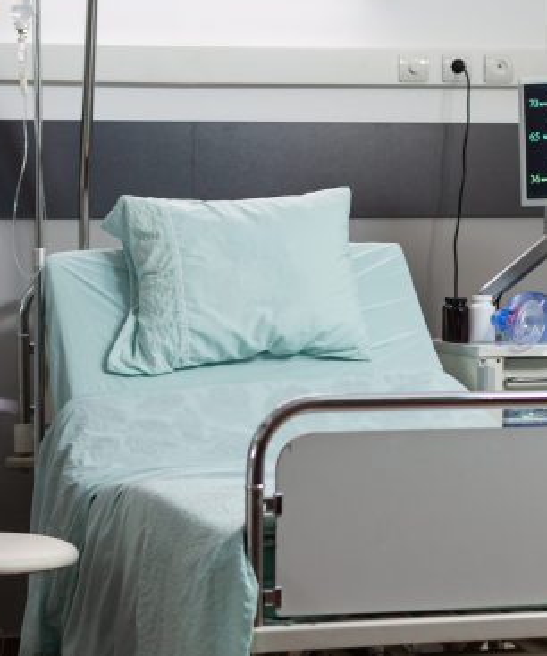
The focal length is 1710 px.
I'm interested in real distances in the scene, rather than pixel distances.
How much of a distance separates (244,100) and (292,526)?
7.50 ft

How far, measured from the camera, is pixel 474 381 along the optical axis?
4.46m

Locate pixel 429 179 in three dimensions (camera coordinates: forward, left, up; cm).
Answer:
(508, -46, 44)

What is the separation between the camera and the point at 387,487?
2928 mm

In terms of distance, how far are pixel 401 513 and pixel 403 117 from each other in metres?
2.33

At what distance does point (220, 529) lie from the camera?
2972 mm

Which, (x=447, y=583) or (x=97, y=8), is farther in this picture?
(x=97, y=8)

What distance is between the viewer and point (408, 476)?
116 inches

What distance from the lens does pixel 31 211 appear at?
15.7ft

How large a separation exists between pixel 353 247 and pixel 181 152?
62cm

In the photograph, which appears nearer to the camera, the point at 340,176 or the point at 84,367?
the point at 84,367

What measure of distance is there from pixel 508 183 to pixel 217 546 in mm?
2472

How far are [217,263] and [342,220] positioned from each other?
0.40 metres

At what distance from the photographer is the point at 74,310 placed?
4.29 meters

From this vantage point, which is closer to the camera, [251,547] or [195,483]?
[251,547]

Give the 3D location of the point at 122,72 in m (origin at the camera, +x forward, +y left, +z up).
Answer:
(4.82, 0.42, 0.72)

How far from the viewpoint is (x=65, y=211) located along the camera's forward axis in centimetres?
483

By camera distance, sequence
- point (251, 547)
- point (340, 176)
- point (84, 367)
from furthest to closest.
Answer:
point (340, 176), point (84, 367), point (251, 547)

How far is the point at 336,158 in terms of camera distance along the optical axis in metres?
5.01

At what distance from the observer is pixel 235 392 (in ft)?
13.6

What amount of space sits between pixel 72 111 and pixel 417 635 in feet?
7.80

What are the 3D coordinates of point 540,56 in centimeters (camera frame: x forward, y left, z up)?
(510, -80, 81)

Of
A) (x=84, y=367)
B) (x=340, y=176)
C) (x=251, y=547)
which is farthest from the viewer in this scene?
(x=340, y=176)
